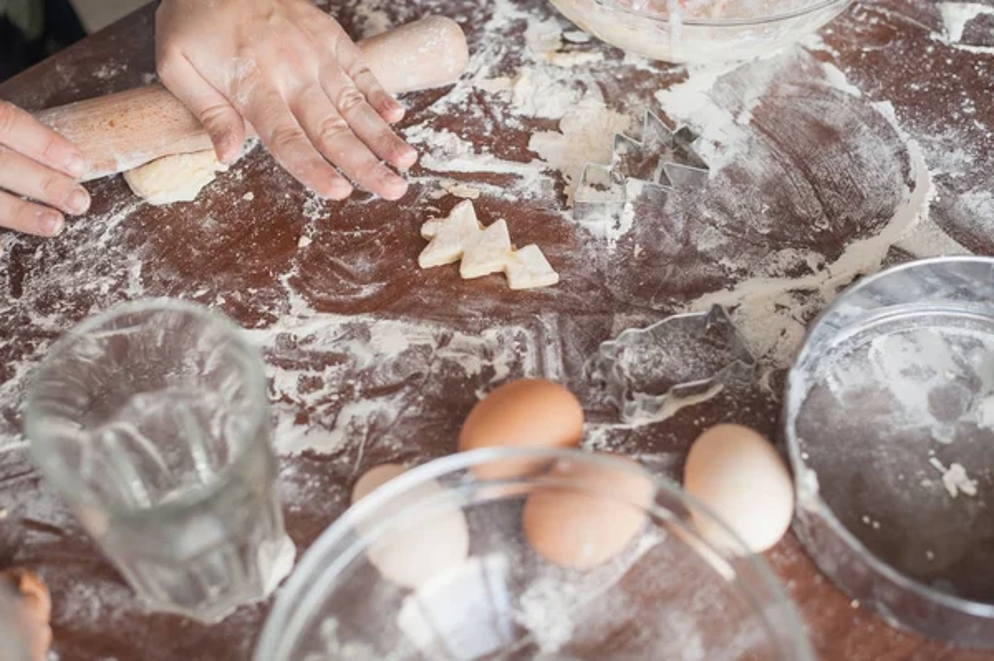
Please tell me the depth of the wooden rolling pin as seen from the camera. Report lengths in centimetres. Round it.
77 cm.

Which is closest to the camera between the christmas tree shaped dough at (482,250) and the brown egg at (587,514)?
The brown egg.

Depth of the point at (582,284) from the viewer? Report lengths in centimetres. Round it.
72 cm.

Identify the one closer to the camera: the point at (255,290) or the point at (504,517).
The point at (504,517).

At what distance from the camera does the point at (189,560) appear? Report lengths in centimetres. Round it.
59 cm.

How far from the wooden rolling pin at (183,133) is the brown egg at (587,514)? Report lengths in centimetres. Round it.
31 cm.

